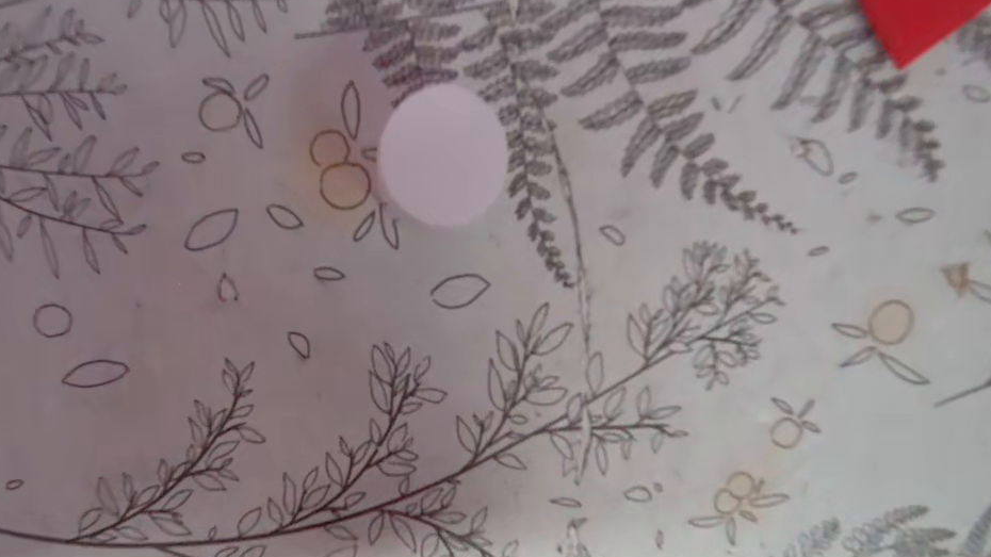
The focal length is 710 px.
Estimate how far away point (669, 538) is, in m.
0.138
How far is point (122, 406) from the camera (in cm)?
12.7
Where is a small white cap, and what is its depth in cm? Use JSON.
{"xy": [439, 141], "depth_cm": 9.8}
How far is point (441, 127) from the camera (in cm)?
9.7
